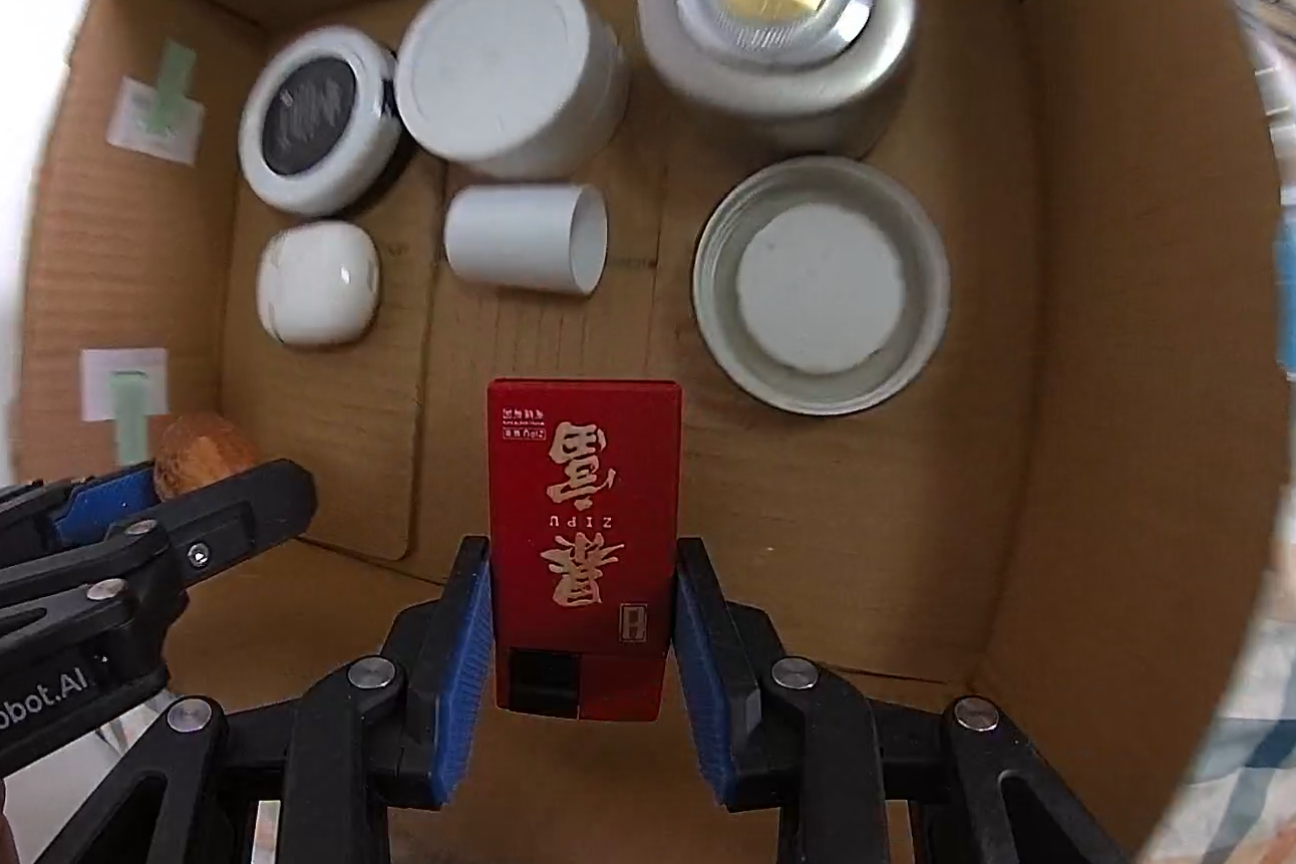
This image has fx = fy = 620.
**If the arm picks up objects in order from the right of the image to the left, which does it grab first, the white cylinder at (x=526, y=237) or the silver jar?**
the silver jar

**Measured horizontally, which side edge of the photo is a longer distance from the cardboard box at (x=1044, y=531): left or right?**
left

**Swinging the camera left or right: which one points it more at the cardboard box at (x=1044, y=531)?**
right

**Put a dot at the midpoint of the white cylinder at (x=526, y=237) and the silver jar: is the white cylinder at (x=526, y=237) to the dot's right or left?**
left

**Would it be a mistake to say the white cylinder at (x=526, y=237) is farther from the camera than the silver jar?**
no

